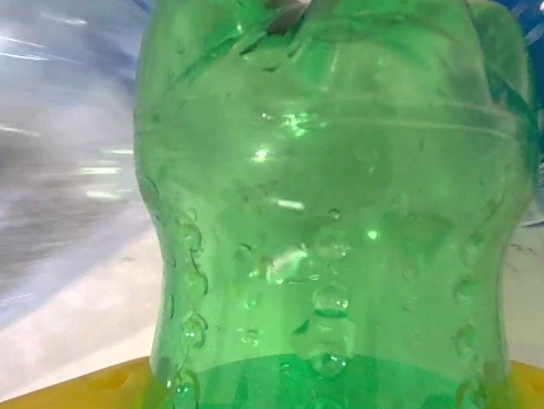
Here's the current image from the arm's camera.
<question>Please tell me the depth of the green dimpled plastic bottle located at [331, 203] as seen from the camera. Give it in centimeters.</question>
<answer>6.5</answer>
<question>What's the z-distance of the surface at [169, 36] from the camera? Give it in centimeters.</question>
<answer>7.6</answer>
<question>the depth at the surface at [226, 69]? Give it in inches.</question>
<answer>2.8</answer>
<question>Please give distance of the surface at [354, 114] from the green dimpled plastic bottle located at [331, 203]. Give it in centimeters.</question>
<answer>1.2</answer>
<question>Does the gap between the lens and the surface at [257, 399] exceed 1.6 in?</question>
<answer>Yes.</answer>
